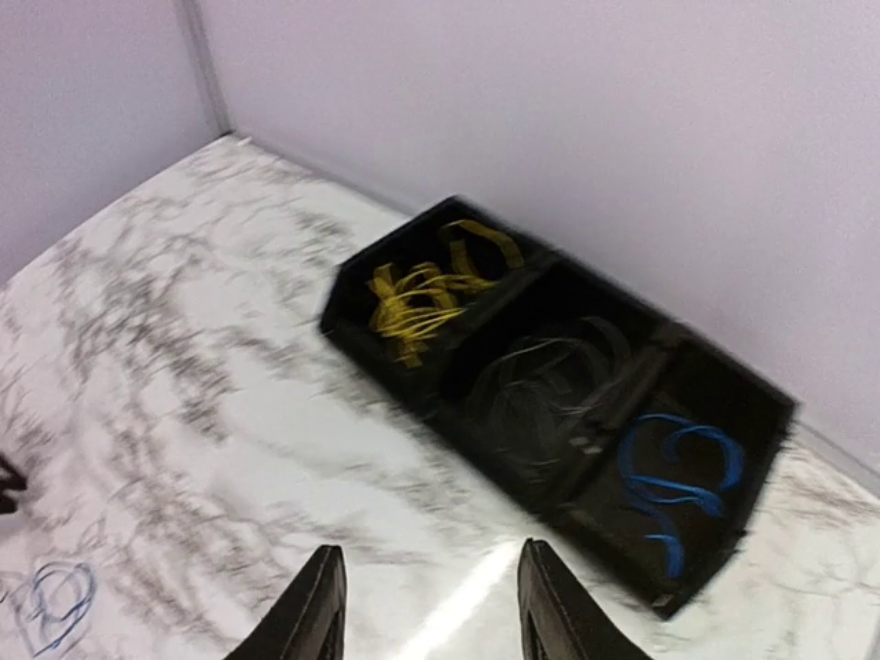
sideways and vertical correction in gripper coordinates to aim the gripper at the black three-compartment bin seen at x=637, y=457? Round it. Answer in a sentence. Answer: It's 17 cm to the right and 16 cm down.
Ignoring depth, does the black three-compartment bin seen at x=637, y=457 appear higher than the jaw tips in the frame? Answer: Yes.
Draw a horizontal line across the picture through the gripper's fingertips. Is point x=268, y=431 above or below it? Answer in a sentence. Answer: Point x=268, y=431 appears above the gripper's fingertips in the picture.
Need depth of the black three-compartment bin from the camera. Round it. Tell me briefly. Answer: About 34 cm from the camera.
